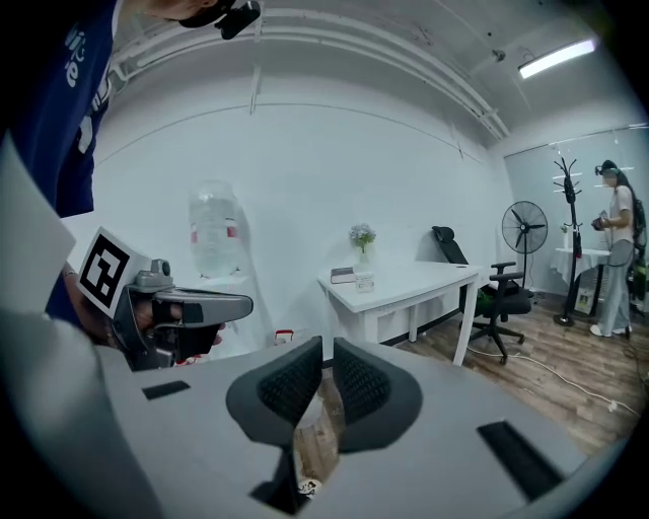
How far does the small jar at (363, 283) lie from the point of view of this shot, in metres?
0.578 metres.
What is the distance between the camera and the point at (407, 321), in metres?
1.374 metres.
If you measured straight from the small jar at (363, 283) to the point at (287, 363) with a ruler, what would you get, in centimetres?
53.1 centimetres.
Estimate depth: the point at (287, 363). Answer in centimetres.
7.3 centimetres.
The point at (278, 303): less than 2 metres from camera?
Yes.
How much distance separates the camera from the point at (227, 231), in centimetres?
70.3 centimetres.
